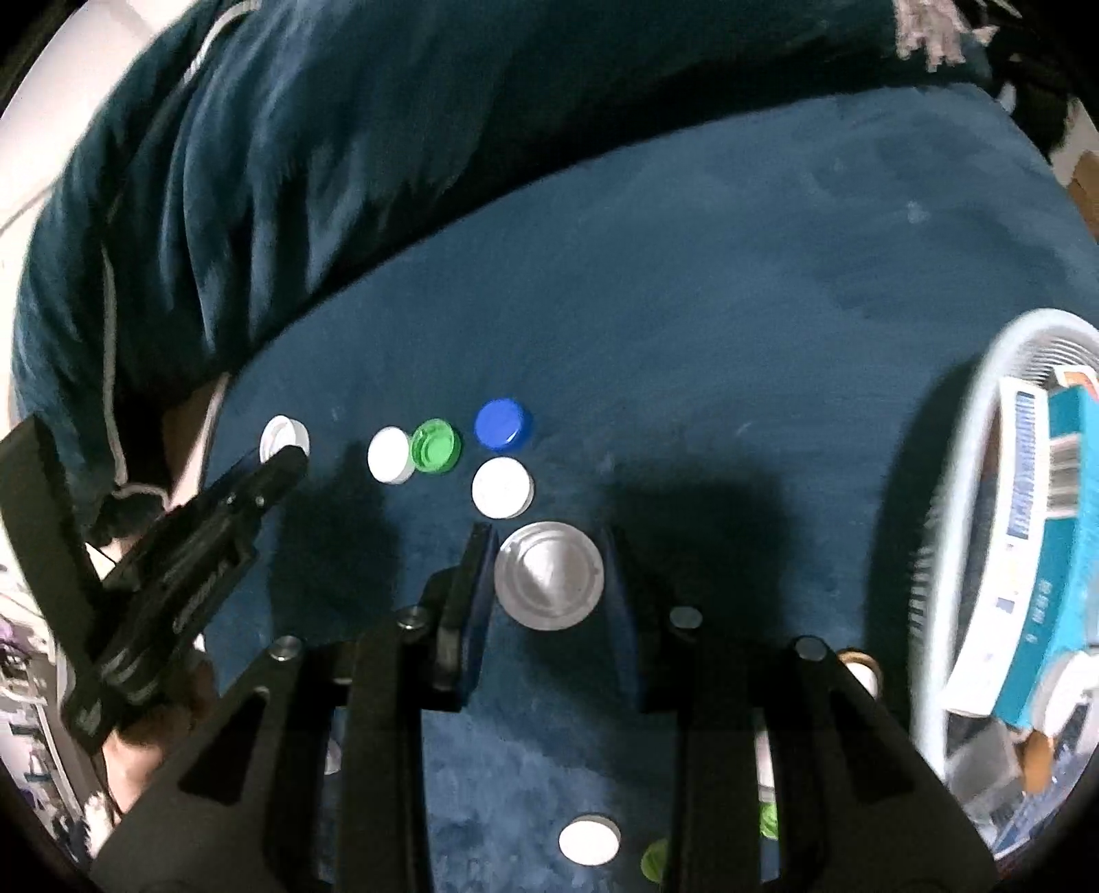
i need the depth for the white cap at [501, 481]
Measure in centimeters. around 19.8 cm
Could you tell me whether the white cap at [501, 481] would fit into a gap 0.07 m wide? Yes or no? yes
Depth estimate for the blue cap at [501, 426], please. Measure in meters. around 0.203 m
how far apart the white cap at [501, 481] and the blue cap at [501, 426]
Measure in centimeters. around 2.7 cm
